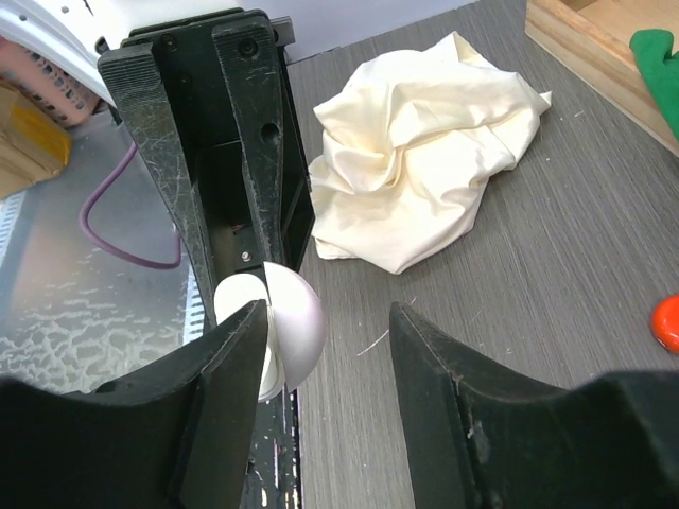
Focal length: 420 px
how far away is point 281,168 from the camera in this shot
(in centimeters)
Maybe 17.3 centimeters.
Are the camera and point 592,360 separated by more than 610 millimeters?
No.
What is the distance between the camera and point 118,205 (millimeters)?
Roughly 602 millimeters.
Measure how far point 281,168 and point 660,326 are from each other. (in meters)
Roughly 0.321 meters.
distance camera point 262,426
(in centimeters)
I'd say 39.0 centimeters.
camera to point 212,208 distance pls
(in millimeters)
That's 184 millimeters.
